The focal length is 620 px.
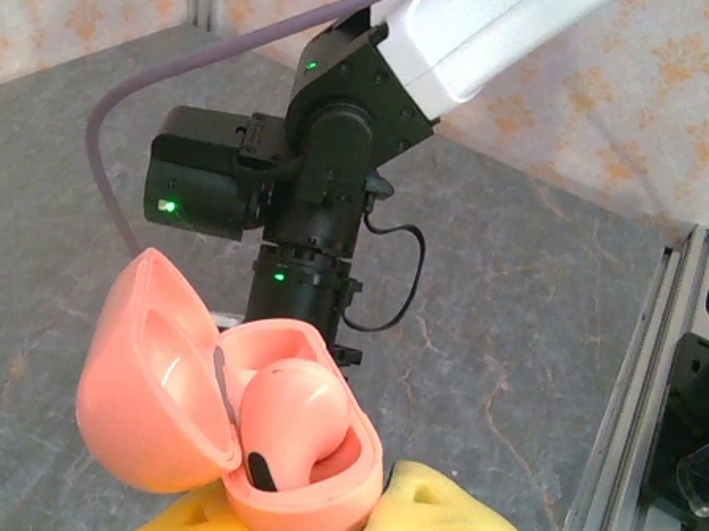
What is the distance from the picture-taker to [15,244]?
1.622ft

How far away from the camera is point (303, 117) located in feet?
1.009

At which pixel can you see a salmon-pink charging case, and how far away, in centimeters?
(276, 446), 7.9 centimeters

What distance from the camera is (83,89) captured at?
703 millimetres

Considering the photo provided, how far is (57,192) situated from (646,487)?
539 millimetres

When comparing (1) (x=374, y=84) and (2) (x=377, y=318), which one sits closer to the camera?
(1) (x=374, y=84)

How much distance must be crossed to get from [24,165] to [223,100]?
0.256m

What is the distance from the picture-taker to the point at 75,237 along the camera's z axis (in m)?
0.515

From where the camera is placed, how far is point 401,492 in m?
0.081

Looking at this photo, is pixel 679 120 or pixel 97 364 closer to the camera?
pixel 97 364

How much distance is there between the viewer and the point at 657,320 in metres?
0.604

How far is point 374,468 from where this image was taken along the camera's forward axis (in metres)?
0.078

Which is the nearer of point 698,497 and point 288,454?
point 288,454

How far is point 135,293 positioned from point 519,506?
39.6 centimetres

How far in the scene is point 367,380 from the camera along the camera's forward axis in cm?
46.9

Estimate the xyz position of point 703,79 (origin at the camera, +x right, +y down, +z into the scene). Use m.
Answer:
(0.359, -0.192, 0.677)

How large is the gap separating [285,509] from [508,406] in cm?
43.4

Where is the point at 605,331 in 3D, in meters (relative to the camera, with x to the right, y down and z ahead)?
(0.222, 0.059, 0.572)
